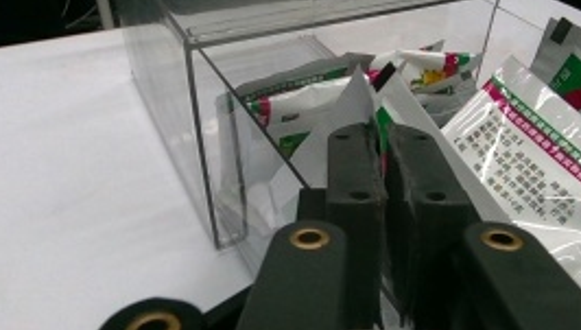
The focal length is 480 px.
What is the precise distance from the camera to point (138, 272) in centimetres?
22.9

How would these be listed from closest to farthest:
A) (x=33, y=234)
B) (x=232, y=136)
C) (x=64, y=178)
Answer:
(x=232, y=136)
(x=33, y=234)
(x=64, y=178)

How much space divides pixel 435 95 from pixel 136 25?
16.9cm

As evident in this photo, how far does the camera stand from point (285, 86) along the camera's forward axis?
189 millimetres

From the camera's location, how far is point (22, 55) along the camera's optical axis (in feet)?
1.269

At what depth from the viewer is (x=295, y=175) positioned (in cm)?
11.1

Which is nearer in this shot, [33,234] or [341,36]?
[341,36]

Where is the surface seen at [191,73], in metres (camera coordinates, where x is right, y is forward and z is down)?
(-0.035, 0.173, -0.033)

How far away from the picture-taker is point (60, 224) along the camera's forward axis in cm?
25.2

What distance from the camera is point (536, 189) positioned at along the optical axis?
5.49 inches

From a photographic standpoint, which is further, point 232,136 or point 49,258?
point 49,258

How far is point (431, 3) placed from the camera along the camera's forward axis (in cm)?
20.2

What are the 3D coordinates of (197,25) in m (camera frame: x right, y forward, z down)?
(-0.034, 0.178, -0.052)

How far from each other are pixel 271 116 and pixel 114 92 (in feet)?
0.667

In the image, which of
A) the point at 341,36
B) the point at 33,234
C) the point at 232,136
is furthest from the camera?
the point at 33,234

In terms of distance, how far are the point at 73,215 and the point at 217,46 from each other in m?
0.139

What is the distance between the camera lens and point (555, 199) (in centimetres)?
13.7

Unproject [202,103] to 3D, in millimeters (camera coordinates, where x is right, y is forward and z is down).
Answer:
(-33, 179, -23)

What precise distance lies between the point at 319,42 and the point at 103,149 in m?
0.170

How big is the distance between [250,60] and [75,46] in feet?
0.918

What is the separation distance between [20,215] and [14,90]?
13.1cm

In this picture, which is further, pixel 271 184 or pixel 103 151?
pixel 103 151

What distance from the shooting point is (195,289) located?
22.1cm
